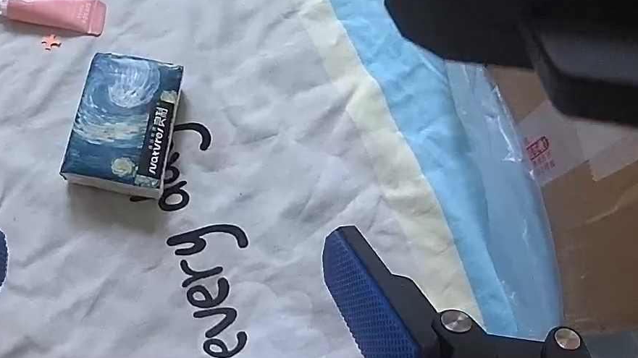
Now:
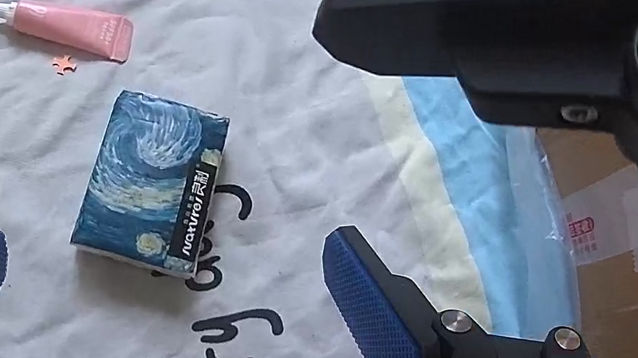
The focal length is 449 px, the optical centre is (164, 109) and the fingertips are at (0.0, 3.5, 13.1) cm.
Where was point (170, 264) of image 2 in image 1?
[139, 181]
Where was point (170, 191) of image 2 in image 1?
[136, 124]
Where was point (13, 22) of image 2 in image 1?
[7, 13]
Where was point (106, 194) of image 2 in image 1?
[86, 131]
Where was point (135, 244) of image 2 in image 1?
[110, 167]
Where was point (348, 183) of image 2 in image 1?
[297, 117]
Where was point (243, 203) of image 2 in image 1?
[203, 137]
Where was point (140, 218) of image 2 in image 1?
[114, 146]
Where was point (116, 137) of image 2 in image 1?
[93, 88]
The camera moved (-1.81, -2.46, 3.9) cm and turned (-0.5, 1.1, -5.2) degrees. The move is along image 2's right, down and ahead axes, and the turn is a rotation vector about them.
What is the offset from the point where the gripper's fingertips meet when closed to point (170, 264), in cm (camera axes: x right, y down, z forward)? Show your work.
Match in image 1: (139, 181)
Lens distortion: small
Without the rotation = (139, 181) rotated by (0.5, -1.1, 5.2) degrees = (124, 174)
Disparity in y = 174 - 264 = -90 px
Pixels from centre = 174 - 109 = 65 px
Depth = (focal length * move down - pixels from centre * move ahead) / disparity = (449 * (-2.46) - 65 * 3.9) / (-90) = (-1104.54 - 253.5) / (-90) = -1358.04 / (-90) = 15.1 cm
Right of the camera ≈ 0.2 cm
Down from the camera ≈ 5.4 cm
From the fingertips = (right, down, depth) - fingertips = (0.2, 5.4, 15.1) - (0.0, 3.5, 13.1) = (0.2, 1.9, 2.0) cm
Is that point where the fingertips would close? no
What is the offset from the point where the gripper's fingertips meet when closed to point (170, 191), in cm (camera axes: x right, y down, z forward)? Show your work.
Match in image 1: (136, 124)
Lens distortion: small
Without the rotation = (136, 124) rotated by (0.5, -1.1, 5.2) degrees = (126, 117)
Disparity in y = 117 - 191 = -74 px
Pixels from centre = 117 - 109 = 8 px
Depth = (focal length * move down - pixels from centre * move ahead) / disparity = (449 * (-2.46) - 8 * 3.9) / (-74) = (-1104.54 - 31.2) / (-74) = -1135.74 / (-74) = 15.3 cm
Right of the camera = (x - centre x) * depth / focal length = (170 - 164) * 15.3 / 449 = 0.2 cm
Down from the camera = (y - centre y) * depth / focal length = (191 - 109) * 15.3 / 449 = 2.8 cm
From the fingertips = (right, down, depth) - fingertips = (0.2, 2.8, 15.3) - (0.0, 3.5, 13.1) = (0.2, -0.7, 2.2) cm
Is that point where the fingertips would close? no
